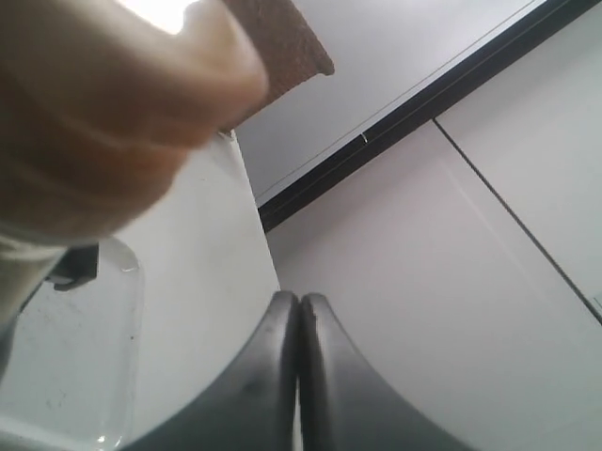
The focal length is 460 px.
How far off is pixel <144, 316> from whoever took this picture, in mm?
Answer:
Around 403mm
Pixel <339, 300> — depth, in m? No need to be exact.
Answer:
Around 1.20m
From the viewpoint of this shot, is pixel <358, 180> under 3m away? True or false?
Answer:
True
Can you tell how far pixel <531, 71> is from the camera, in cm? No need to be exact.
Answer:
Around 130cm
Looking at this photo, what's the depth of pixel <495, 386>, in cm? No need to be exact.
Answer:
Around 90cm
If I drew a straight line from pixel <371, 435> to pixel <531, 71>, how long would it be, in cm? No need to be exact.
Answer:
Around 145cm
